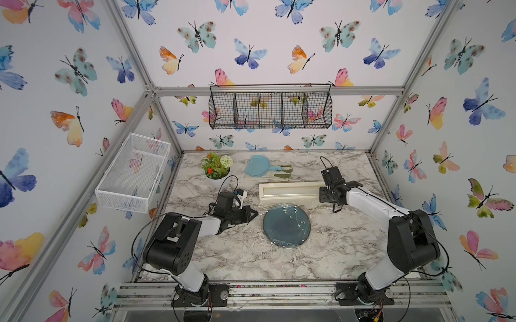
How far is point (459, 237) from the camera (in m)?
0.698
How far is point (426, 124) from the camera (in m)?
0.843
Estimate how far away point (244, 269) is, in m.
0.816
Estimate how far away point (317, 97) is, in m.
0.957
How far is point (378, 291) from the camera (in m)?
0.638
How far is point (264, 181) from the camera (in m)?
1.088
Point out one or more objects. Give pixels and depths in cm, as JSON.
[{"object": "aluminium front rail", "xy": [433, 295], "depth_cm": 76.2}, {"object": "potted flower plant", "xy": [217, 169], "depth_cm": 90.4}]
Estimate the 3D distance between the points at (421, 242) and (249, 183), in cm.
77.4
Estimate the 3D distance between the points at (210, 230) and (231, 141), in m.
0.691
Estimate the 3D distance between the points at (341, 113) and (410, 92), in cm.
30.4
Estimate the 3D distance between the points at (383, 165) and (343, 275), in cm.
68.2
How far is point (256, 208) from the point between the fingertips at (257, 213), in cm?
6.7
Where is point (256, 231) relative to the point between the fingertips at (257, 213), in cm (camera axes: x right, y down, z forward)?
-0.4, 8.3, -1.1
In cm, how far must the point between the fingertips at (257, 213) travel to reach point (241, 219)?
11.2
